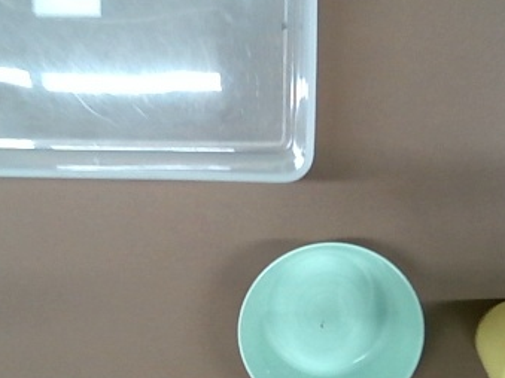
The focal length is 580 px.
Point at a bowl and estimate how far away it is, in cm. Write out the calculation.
Location: (332, 316)
Edges: (239, 331), (423, 331)
Apparent span = 423 − 239 = 184 px
Real span ≈ 12.1 cm
Distance = focal length × real span ÷ apparent span = 580 × 12.1 ÷ 184 = 38.1 cm
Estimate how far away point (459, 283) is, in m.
0.411
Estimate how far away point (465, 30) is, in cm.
38.6
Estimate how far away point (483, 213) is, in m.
0.403
